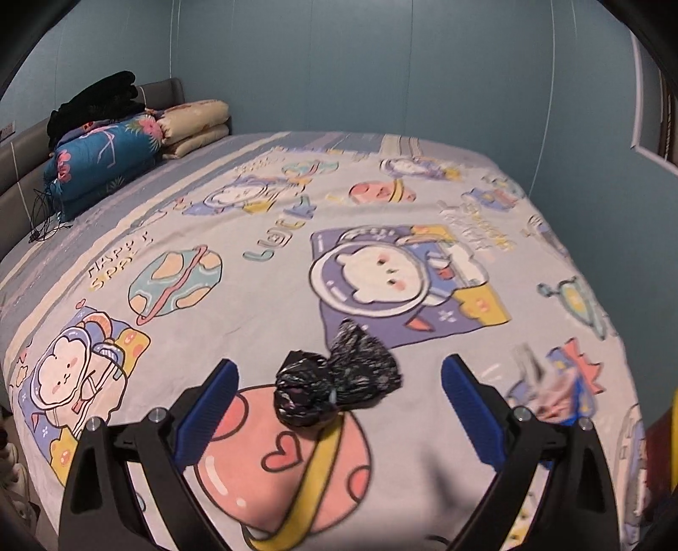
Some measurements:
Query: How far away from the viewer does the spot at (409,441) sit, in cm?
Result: I'd say 19.2 cm.
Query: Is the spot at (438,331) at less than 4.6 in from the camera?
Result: no
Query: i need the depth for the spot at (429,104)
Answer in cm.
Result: The camera is 113.7 cm from the spot at (429,104).
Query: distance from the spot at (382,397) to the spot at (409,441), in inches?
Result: Looks like 2.0 in.
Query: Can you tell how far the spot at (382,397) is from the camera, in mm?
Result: I'd estimate 227 mm.
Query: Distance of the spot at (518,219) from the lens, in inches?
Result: It's roughly 20.4 in from the lens.
